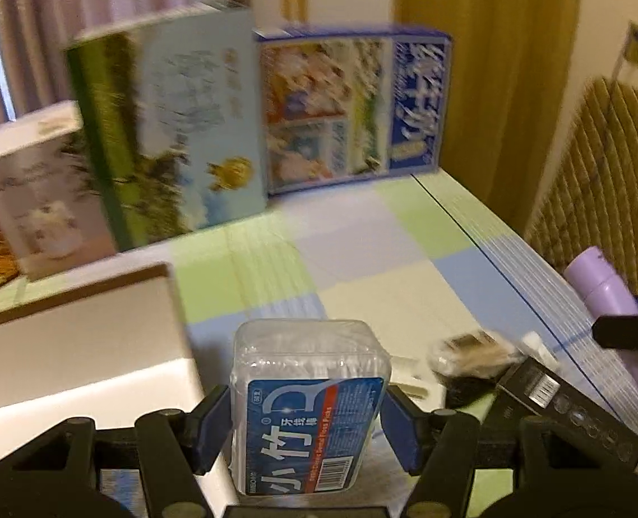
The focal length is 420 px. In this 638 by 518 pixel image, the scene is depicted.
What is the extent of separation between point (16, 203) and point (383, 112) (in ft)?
1.615

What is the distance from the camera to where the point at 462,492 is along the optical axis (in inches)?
2.44

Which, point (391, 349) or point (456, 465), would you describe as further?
point (391, 349)

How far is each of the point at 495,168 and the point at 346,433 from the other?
0.879m

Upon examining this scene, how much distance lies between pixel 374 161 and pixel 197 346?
377mm

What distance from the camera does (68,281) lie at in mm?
461

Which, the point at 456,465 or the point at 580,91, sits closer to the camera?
the point at 456,465

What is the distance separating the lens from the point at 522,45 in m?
0.704

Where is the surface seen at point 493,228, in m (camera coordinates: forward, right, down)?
(0.545, 0.242, -0.045)

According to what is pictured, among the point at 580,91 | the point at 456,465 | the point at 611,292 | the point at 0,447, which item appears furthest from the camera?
the point at 580,91

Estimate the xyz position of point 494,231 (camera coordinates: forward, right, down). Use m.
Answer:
(0.541, 0.242, -0.041)

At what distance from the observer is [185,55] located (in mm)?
385

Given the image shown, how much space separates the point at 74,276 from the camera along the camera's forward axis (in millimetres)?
468

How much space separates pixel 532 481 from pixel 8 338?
1.200ft

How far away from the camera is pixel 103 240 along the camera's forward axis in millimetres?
475

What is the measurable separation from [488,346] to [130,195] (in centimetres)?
42.2

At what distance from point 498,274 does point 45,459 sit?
19.32 inches

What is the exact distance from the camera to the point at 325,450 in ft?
0.479

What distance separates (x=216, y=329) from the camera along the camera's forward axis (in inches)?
16.08

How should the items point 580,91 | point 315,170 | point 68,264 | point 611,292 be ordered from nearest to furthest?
1. point 611,292
2. point 68,264
3. point 315,170
4. point 580,91

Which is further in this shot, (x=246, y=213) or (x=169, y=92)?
(x=246, y=213)

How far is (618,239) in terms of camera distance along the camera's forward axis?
726mm

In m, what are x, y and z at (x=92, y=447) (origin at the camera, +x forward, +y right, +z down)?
(0.076, -0.051, 0.041)
